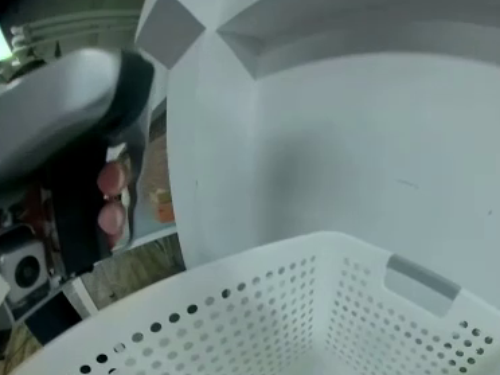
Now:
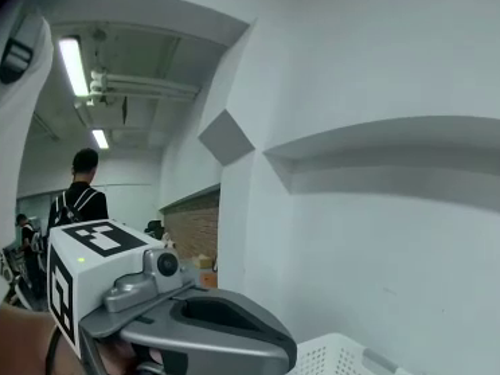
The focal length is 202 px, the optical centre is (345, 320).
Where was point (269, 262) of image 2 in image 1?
[231, 171]
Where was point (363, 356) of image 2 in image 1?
[388, 270]
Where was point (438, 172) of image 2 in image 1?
[477, 32]
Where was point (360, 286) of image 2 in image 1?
[361, 182]
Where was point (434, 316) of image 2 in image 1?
[475, 221]
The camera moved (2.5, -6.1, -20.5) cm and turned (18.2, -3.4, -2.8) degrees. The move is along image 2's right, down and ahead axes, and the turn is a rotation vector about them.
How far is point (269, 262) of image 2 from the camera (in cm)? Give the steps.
Same point in image 1: (231, 171)
Lens distortion: too large to triangulate
Depth by eye ≈ 94.0 cm
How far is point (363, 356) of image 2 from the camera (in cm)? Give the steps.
Same point in image 1: (388, 270)
Lens distortion: small
Corrected for the turn = (388, 270) rotated by (-18.2, 3.4, 2.8) degrees = (400, 337)
Parallax in x = 400 - 363 = 37 px
Pixels from centre = 400 - 345 = 55 px
Depth = (focal length · move right - pixels from centre · move ahead) / parallax = (202 · 2.5 - 55 · (-20.5)) / 37 = (505 - (-1127.5)) / 37 = 1632.5 / 37 = 44.1 cm
